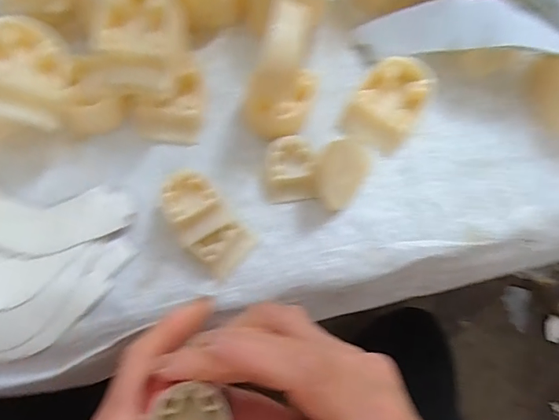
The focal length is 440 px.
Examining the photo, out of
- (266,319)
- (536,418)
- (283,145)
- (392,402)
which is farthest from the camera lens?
(536,418)

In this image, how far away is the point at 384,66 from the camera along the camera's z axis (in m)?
0.32

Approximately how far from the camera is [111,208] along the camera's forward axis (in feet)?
0.92

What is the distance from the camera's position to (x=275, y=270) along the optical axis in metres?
0.28

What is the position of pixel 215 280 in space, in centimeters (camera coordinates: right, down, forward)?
(-4.0, 4.5, 27.2)

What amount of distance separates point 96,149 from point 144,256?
8.3 cm

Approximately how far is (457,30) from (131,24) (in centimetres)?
21.2

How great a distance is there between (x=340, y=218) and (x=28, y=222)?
202 mm

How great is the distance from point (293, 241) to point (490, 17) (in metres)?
0.20

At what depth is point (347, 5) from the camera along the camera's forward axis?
13.80 inches

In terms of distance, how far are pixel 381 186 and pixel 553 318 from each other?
894 millimetres

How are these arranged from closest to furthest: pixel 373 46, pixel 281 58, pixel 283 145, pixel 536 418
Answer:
1. pixel 281 58
2. pixel 283 145
3. pixel 373 46
4. pixel 536 418

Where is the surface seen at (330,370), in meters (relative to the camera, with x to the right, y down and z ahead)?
(0.017, 0.053, 0.141)

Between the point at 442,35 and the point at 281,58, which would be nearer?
the point at 281,58

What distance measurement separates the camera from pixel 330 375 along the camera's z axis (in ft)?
0.46

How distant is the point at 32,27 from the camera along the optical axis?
0.27 metres

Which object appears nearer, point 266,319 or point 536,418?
point 266,319

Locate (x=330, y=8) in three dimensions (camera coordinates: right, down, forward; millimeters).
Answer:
(38, -153, 351)

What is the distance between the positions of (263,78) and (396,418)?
7.90 inches

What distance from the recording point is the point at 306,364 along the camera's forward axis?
140mm

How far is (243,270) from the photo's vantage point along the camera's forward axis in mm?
276

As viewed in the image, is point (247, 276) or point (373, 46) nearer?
point (247, 276)

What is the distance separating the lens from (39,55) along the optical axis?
27.8cm
